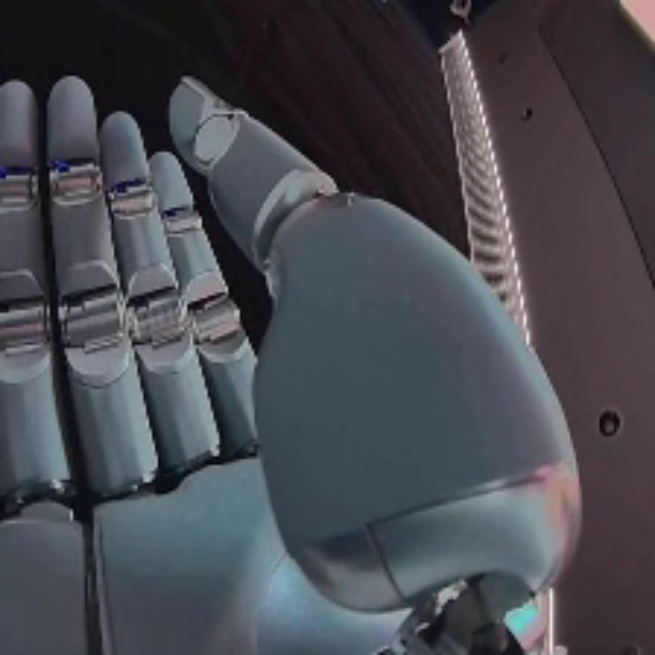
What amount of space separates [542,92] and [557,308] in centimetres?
112.5

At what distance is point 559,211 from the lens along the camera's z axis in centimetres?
164.6

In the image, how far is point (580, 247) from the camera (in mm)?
1517

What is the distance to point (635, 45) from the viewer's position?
147.8 centimetres

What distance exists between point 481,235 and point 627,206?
69.4 cm

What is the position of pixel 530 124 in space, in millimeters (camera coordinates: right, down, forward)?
(1172, -865, 1938)

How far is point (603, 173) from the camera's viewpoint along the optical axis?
59.24 inches

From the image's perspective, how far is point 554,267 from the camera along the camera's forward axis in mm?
1586

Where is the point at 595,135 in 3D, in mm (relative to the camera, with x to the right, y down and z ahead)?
(1332, -678, 1586)

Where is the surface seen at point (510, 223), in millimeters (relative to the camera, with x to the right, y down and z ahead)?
(928, -387, 1848)

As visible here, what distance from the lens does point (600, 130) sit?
5.135 ft

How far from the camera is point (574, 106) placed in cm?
172.0

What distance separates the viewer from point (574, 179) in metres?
1.628

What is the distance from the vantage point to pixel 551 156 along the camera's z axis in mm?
1772
